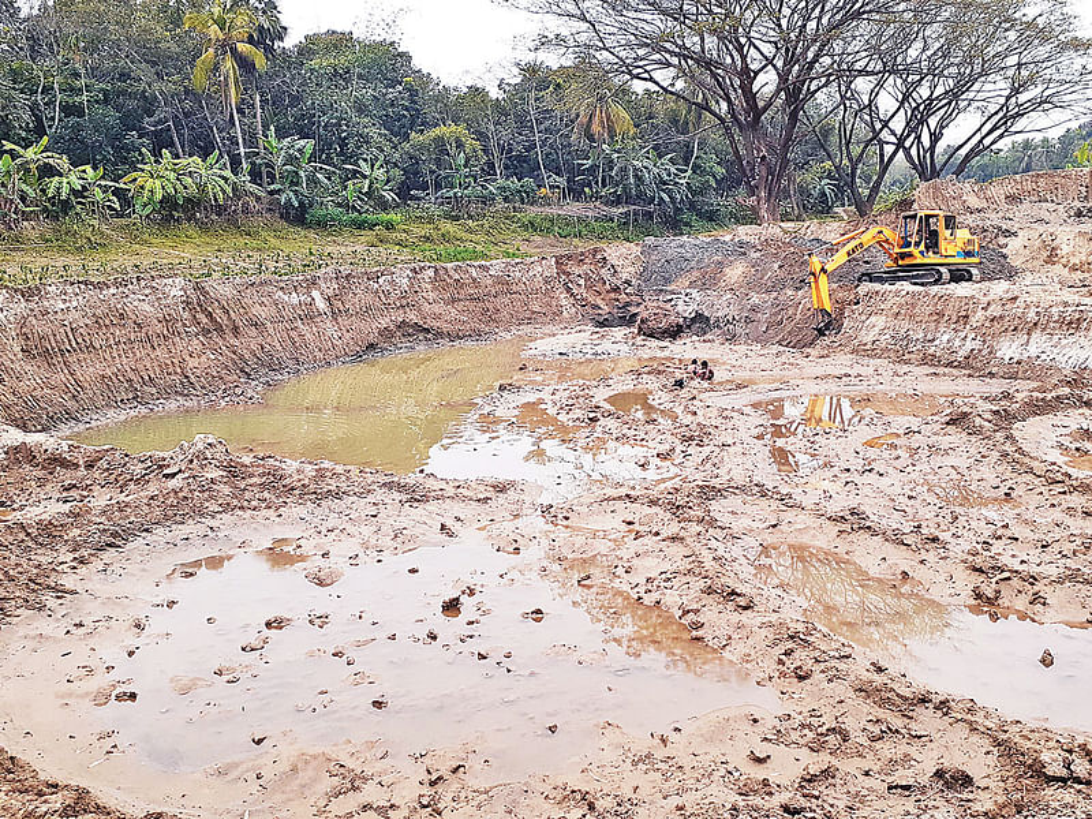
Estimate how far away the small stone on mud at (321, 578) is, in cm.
790.6
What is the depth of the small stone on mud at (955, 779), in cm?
459.4
